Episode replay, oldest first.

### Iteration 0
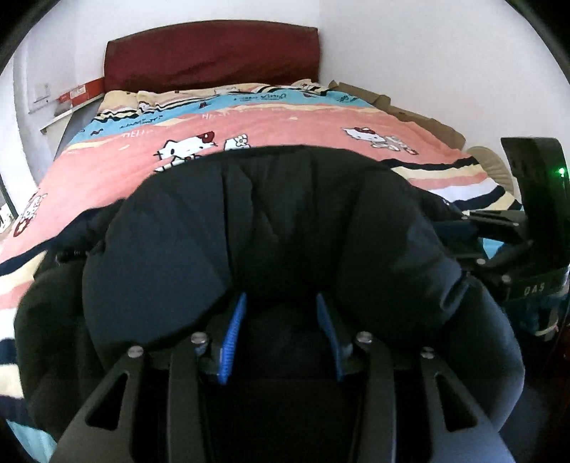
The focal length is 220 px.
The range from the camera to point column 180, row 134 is 19.0 in.

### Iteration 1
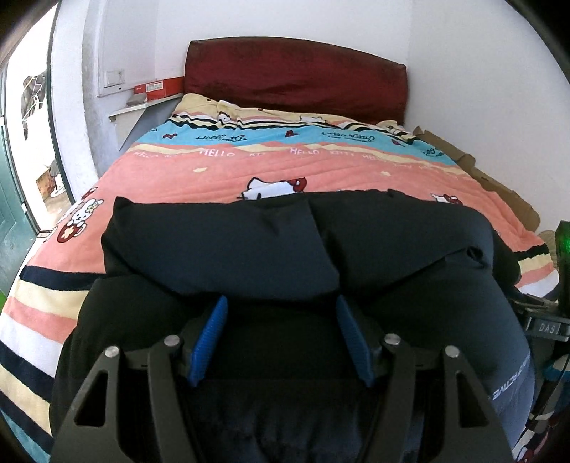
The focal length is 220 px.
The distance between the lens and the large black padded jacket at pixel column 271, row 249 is 4.6 in.
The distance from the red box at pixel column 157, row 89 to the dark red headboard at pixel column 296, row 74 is 31.2 in.
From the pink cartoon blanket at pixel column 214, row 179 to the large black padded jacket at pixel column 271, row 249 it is 15.5 in.
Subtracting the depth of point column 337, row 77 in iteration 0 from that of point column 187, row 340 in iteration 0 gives -42.5 in.
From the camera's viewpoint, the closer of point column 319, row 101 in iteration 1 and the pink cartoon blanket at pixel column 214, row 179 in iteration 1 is the pink cartoon blanket at pixel column 214, row 179 in iteration 1.
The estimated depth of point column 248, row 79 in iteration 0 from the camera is 43.5 in.
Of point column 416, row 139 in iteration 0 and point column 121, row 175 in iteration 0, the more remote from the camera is point column 416, row 139 in iteration 0.
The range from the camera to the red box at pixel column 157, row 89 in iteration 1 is 33.0 in.
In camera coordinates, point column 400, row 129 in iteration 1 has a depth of 42.9 in.
